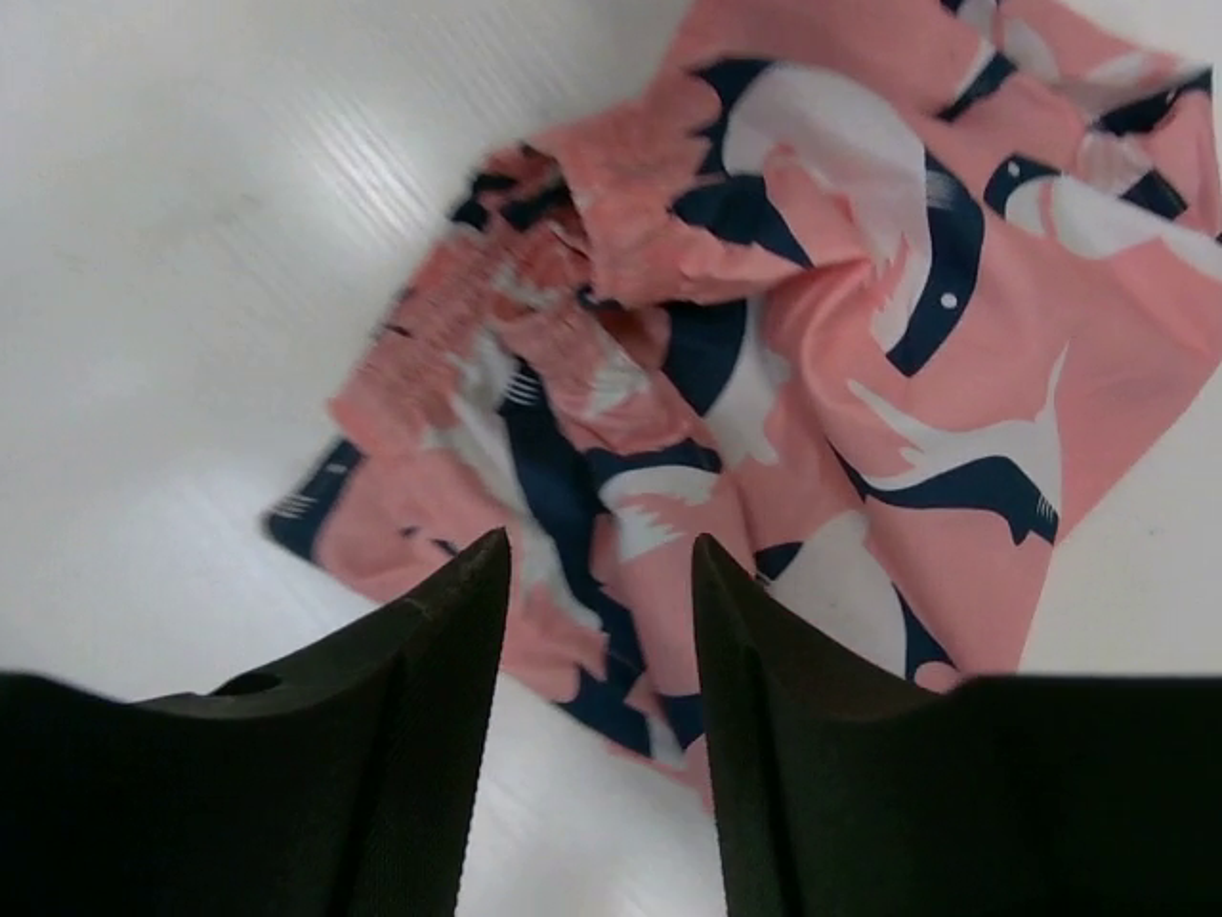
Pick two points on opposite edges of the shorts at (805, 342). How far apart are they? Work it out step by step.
Actual size ≈ 24.2 cm
Endpoints: (494, 152), (1085, 514)
Apparent size = √((1085 - 494)² + (514 - 152)²) = 693 px
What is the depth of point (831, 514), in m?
0.268
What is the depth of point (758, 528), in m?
0.269
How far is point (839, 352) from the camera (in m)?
0.221
